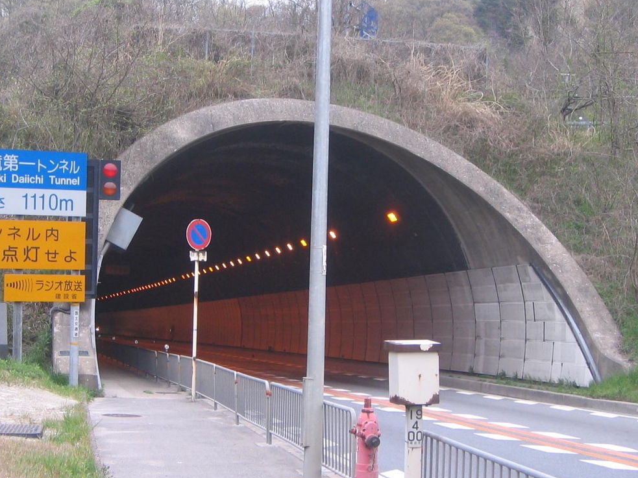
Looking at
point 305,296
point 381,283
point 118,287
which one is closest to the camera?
point 381,283

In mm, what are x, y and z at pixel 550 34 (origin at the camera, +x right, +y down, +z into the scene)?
(9986, -8813, 36752)

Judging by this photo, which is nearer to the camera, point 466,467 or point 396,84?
point 466,467

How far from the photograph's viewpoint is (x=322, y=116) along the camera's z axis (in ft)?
31.8

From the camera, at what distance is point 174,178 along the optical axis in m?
30.9

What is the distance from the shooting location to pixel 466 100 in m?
28.2

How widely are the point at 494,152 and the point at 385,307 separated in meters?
9.26

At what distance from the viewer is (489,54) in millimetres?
32642

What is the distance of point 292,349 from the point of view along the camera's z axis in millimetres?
45086

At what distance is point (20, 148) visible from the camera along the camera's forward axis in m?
23.3

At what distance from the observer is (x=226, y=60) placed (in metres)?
26.7

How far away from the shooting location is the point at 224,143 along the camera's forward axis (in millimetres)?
26733

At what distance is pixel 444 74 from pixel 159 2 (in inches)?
695

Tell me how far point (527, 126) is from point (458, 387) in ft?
29.1

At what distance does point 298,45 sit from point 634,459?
20562 millimetres

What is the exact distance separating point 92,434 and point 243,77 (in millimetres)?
16612

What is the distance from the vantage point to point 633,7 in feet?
106

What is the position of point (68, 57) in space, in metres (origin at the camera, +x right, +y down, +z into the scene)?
(-7.07, -5.13, 23.44)

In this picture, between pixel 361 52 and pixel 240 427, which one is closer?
pixel 240 427

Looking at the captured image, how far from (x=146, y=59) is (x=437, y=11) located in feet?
139

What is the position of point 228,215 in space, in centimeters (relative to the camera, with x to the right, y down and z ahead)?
(-460, -122, 4238)

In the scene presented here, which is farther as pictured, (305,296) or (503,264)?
(305,296)

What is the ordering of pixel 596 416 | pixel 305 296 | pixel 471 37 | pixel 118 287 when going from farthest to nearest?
pixel 118 287, pixel 471 37, pixel 305 296, pixel 596 416
